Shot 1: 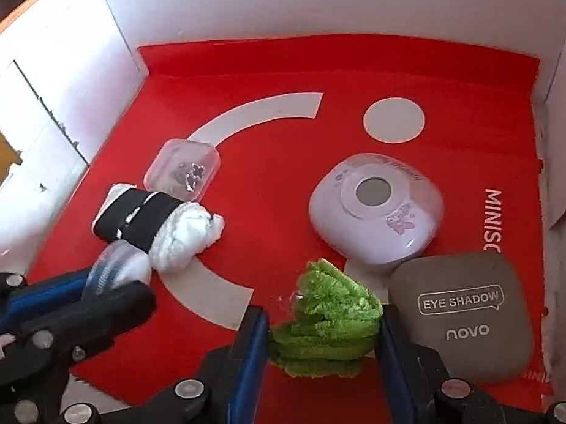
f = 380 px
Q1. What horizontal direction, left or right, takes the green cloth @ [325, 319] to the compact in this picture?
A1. right

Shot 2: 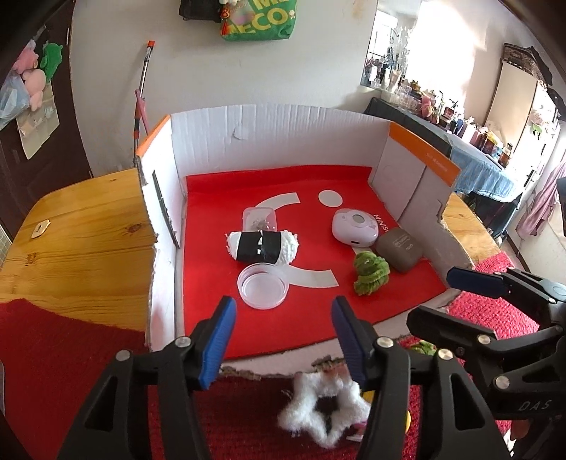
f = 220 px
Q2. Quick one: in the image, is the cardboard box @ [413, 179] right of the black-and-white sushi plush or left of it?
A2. right

